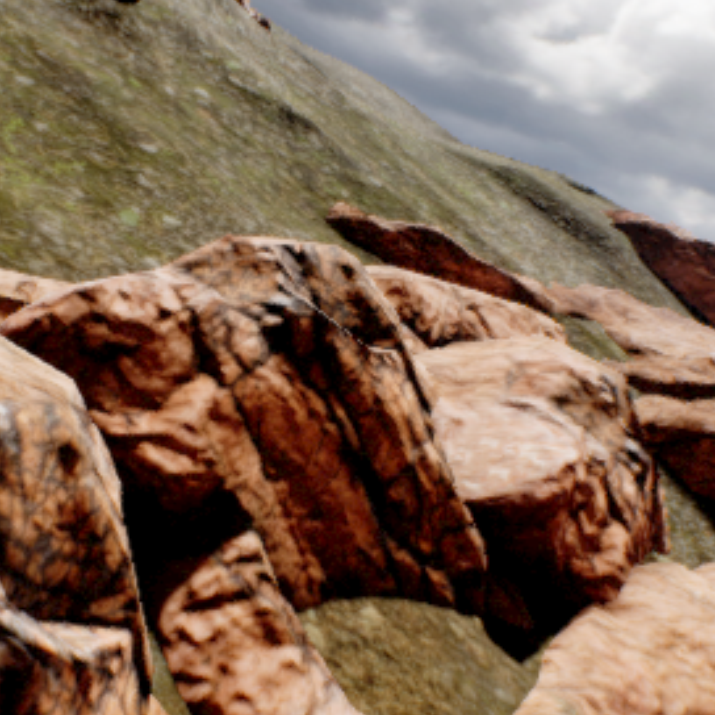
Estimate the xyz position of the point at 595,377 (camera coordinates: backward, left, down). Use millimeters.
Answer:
(-38457, -10329, 805)

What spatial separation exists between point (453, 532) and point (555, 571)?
198 inches

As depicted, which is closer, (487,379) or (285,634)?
(285,634)

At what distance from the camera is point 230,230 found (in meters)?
41.3

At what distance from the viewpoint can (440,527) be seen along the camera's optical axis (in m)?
27.9

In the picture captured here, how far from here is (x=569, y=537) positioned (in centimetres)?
3143

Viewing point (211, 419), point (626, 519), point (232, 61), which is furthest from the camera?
point (232, 61)

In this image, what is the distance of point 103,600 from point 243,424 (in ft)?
26.0

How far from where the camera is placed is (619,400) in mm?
39471

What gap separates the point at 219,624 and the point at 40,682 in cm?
829

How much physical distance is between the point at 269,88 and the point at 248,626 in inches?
2030

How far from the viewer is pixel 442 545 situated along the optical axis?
27870mm

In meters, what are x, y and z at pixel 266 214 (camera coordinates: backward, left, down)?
(-46.36, 5.20, -8.04)

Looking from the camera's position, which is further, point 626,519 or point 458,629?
point 626,519

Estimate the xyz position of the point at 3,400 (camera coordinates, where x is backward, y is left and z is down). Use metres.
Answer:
(-14.65, 6.40, 0.77)

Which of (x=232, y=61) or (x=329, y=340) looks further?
(x=232, y=61)

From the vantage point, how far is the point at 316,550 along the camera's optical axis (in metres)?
24.4

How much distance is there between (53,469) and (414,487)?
1438 cm

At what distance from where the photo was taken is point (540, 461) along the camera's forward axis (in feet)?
102

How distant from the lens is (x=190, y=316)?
78.6ft

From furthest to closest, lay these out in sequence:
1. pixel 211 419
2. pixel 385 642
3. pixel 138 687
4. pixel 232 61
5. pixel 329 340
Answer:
pixel 232 61 > pixel 329 340 > pixel 385 642 > pixel 211 419 > pixel 138 687

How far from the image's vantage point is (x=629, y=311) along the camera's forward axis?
70.6 m

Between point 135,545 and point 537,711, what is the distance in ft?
39.7
